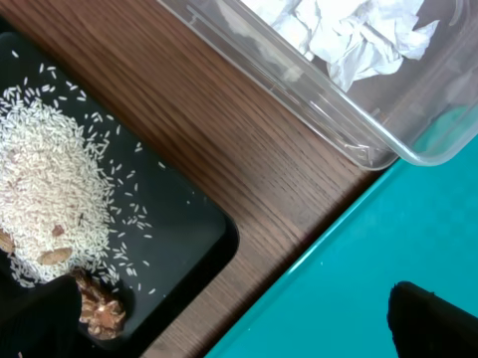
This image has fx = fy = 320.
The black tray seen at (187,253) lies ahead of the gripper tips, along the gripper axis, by 159 mm.
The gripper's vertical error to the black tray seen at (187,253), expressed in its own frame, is 113 mm down.
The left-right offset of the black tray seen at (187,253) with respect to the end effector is 43 mm to the left.
